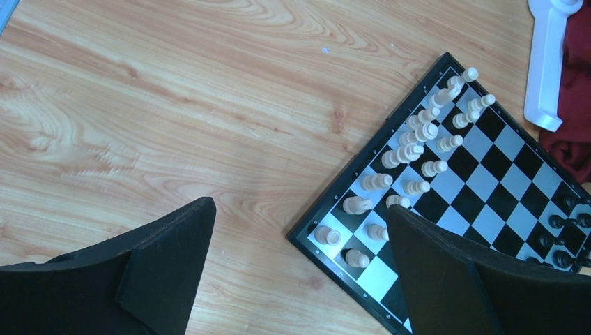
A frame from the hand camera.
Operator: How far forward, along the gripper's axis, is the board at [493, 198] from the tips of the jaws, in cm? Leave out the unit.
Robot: 11.0
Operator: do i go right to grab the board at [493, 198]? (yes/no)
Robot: yes
